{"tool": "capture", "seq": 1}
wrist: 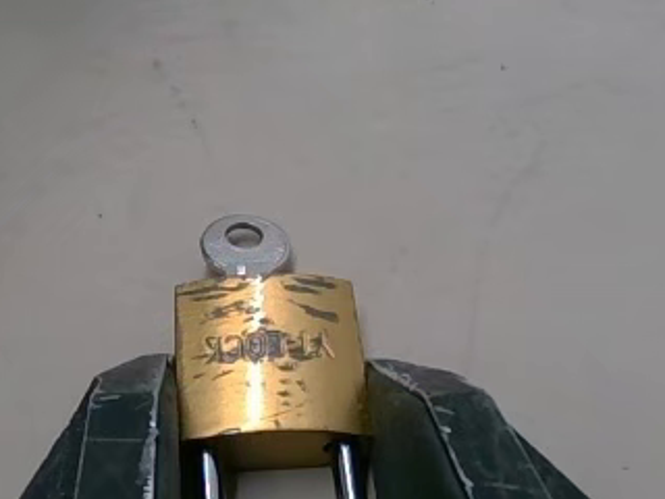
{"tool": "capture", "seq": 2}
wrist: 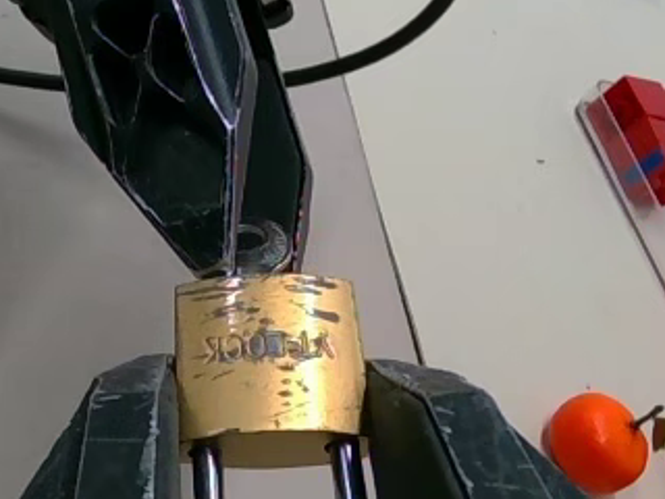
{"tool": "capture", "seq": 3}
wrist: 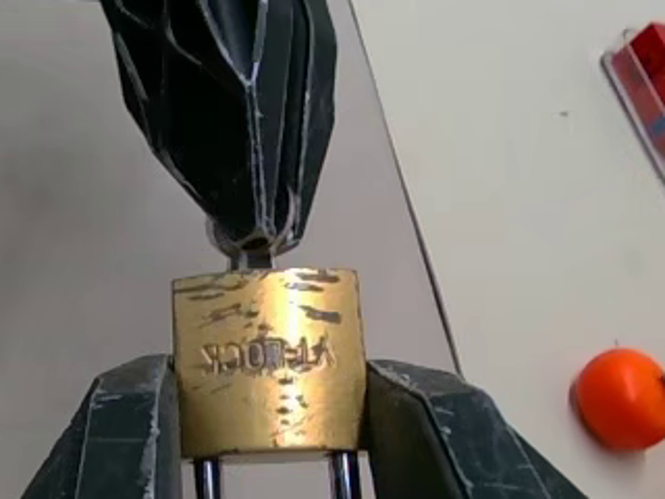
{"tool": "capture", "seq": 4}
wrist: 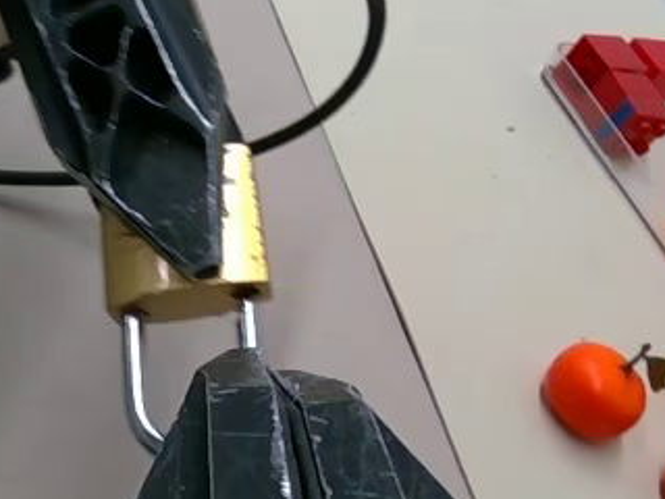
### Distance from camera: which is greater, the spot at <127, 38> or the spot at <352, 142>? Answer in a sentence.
Comparing the spot at <352, 142> and the spot at <127, 38>, the more distant object is the spot at <352, 142>.

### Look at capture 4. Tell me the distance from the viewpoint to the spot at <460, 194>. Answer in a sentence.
The spot at <460, 194> has a depth from the camera of 45.4 cm.

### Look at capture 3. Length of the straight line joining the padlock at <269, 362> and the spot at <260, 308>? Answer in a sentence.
As the crow flies, the padlock at <269, 362> to the spot at <260, 308> is 0.8 cm.

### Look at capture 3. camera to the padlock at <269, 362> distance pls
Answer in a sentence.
The distance between the camera and the padlock at <269, 362> comes out to 10.4 cm.

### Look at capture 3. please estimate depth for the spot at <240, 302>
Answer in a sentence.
The picture puts the spot at <240, 302> at a depth of 10.8 cm.

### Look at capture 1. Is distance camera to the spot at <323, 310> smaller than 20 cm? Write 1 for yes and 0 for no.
1

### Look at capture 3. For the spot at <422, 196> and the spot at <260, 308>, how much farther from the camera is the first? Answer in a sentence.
The spot at <422, 196> sits deeper in the scene than the spot at <260, 308>, by 28.0 cm.

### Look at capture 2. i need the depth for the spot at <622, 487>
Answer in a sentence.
Relative to the camera, the spot at <622, 487> sits at a depth of 35.8 cm.

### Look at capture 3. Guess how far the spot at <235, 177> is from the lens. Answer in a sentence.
The picture puts the spot at <235, 177> at a depth of 11.0 cm.

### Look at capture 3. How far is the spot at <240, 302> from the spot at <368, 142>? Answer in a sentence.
As the crow flies, the spot at <240, 302> to the spot at <368, 142> is 28.7 cm.

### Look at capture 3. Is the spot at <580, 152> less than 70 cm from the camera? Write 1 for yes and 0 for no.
1

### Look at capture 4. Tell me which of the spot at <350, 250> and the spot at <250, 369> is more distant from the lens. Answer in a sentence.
Of the spot at <350, 250> and the spot at <250, 369>, the one with the larger depth is the spot at <350, 250>.

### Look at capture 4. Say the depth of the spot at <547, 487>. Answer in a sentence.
Relative to the camera, the spot at <547, 487> sits at a depth of 34.5 cm.

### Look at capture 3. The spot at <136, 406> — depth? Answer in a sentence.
The distance from the camera to the spot at <136, 406> is 8.6 cm.

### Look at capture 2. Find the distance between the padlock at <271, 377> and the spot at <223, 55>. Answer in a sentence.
The padlock at <271, 377> and the spot at <223, 55> are 4.9 cm apart.

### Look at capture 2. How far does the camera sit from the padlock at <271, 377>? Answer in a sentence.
The z-distance from the camera to the padlock at <271, 377> is 10.0 cm.

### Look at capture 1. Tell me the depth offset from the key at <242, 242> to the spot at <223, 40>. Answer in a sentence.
With the key at <242, 242> set to zero depth, the spot at <223, 40> sits at 3.9 cm.

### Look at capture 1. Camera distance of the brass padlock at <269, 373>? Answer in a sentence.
The distance from the camera to the brass padlock at <269, 373> is 10.0 cm.

